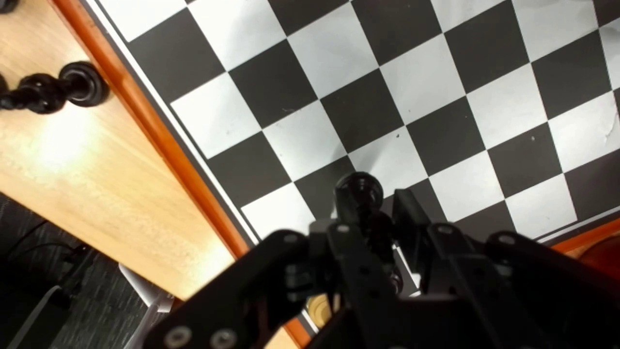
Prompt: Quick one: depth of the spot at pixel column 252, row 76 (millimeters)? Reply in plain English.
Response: The spot at pixel column 252, row 76 appears at a camera distance of 206 millimeters.

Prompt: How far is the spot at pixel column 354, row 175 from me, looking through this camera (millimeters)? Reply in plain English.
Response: The scene depth at the spot at pixel column 354, row 175 is 193 millimeters.

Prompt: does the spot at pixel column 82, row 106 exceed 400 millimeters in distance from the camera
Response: no

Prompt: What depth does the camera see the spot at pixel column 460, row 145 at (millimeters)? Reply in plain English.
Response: The camera is separated from the spot at pixel column 460, row 145 by 225 millimeters.

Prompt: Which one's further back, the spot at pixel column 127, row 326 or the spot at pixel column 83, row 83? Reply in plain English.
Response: Out of the spot at pixel column 127, row 326 and the spot at pixel column 83, row 83, the one further from the camera is the spot at pixel column 127, row 326.

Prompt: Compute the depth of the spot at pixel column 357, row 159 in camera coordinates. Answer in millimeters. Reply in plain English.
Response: The camera sees the spot at pixel column 357, row 159 at a depth of 226 millimeters.

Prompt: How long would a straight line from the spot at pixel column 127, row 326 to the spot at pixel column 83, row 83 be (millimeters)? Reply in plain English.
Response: From the spot at pixel column 127, row 326 to the spot at pixel column 83, row 83 it is 1633 millimeters.

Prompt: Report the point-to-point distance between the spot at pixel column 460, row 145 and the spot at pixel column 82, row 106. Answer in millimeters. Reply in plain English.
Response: The direct distance between the spot at pixel column 460, row 145 and the spot at pixel column 82, row 106 works out to 237 millimeters.

